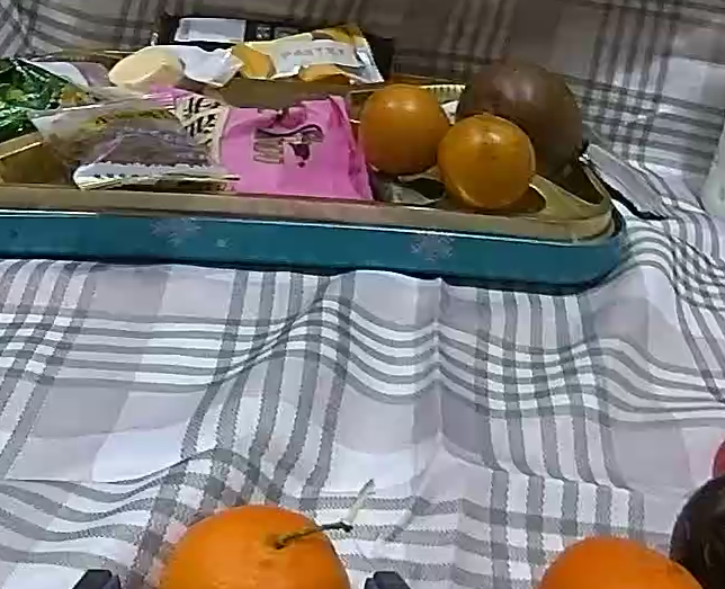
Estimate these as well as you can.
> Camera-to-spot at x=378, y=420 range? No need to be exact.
25 cm
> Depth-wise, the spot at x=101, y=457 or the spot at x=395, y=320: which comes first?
the spot at x=101, y=457
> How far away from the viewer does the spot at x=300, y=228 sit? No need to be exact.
32 cm
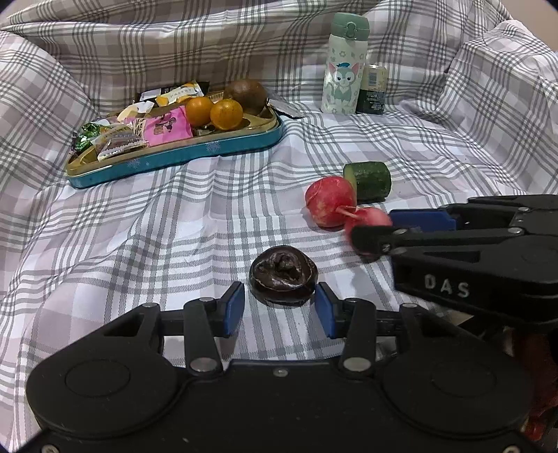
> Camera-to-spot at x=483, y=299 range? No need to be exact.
7 cm
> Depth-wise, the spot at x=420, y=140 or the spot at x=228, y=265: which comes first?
the spot at x=228, y=265
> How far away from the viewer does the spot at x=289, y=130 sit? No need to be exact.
32 cm
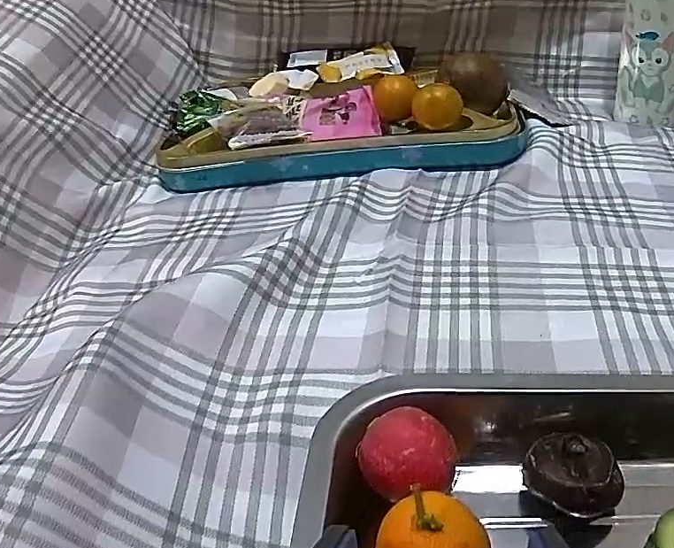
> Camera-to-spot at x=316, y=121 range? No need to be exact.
52 cm
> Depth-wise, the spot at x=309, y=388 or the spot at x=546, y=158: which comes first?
the spot at x=309, y=388
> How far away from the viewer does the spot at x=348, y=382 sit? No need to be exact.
31 cm
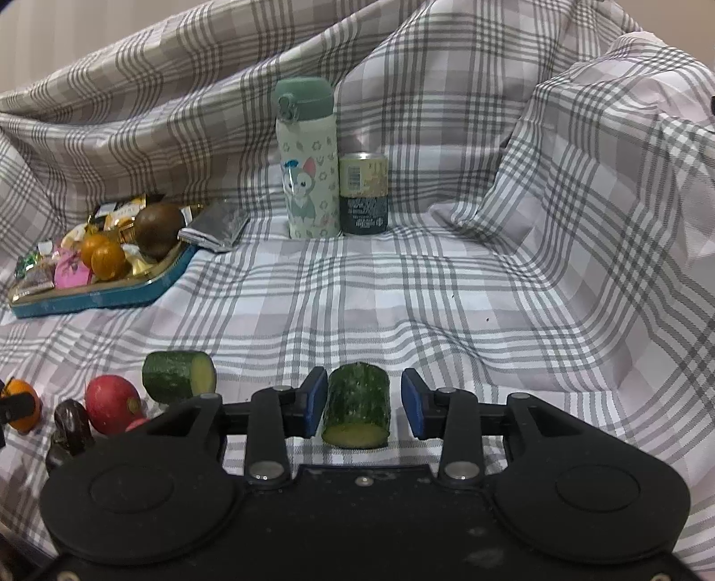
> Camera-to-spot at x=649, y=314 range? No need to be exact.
15 cm
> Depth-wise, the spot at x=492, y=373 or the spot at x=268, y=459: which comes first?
the spot at x=268, y=459
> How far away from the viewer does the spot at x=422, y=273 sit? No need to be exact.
30 cm
